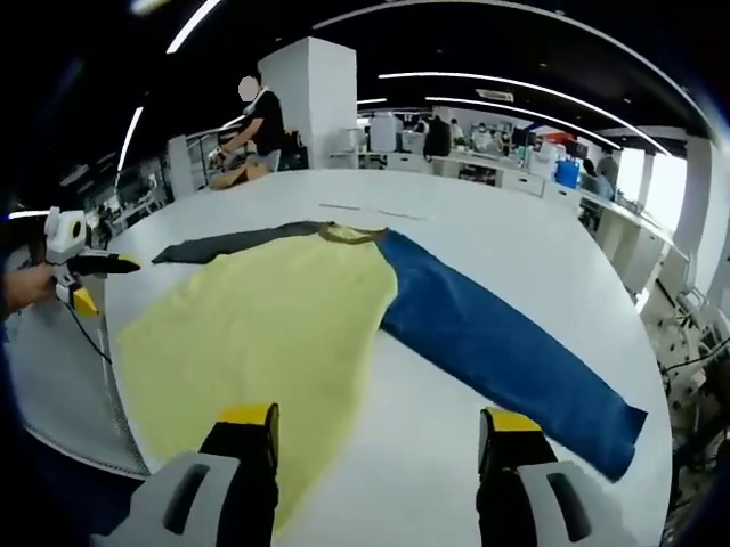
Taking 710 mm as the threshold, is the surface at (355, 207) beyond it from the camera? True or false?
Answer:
False
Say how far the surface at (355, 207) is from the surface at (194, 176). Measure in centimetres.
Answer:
Approximately 585.2 cm
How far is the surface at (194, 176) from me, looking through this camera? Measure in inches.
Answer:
Approximately 153.4 in
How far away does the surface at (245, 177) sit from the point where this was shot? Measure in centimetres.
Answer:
Approximately 116.4 cm
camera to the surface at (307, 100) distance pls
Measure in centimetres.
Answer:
Approximately 211.9 cm
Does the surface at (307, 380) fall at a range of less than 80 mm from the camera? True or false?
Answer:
False
